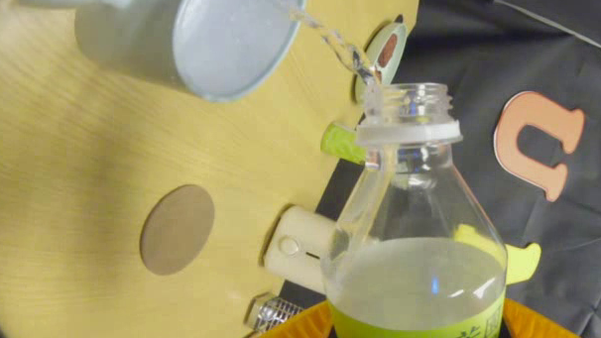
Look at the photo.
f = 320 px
From the look of it, the round brown coaster at <177, 229> is 0.35 m from the camera.
From the look of it, the spot at <216, 126> is 0.36 m from the camera.
From the look of it, the spot at <420, 263> is 0.08 m from the camera.
From the look of it, the spot at <470, 134> is 0.73 m from the camera.
